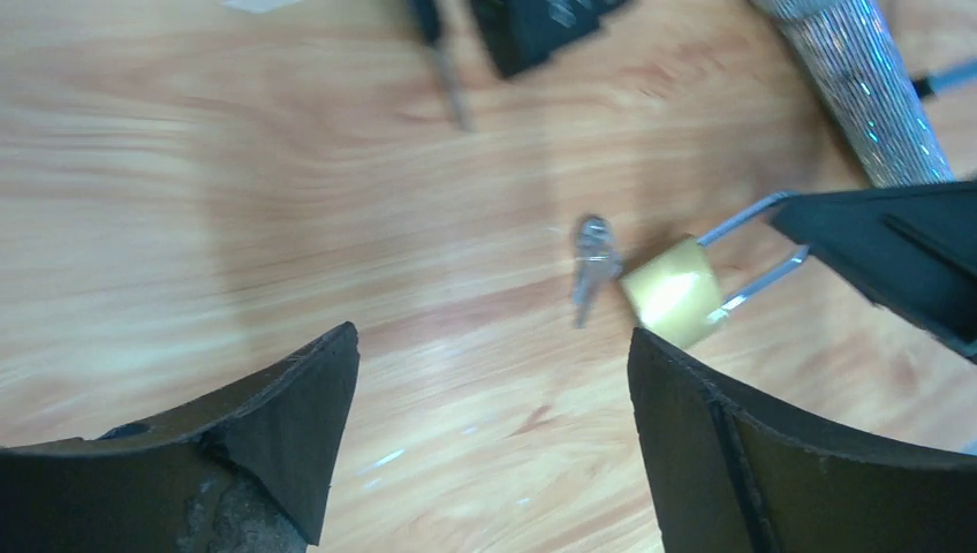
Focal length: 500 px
1. Vertical direction only, in the image: which way is the black padlock from the silver key, up or down?
Up.
2. For the silver key to come in line with the fixed gripper, does it have to move right? Yes or no?
No.
3. Is the black padlock to the right of the gripper? Yes or no?
Yes.
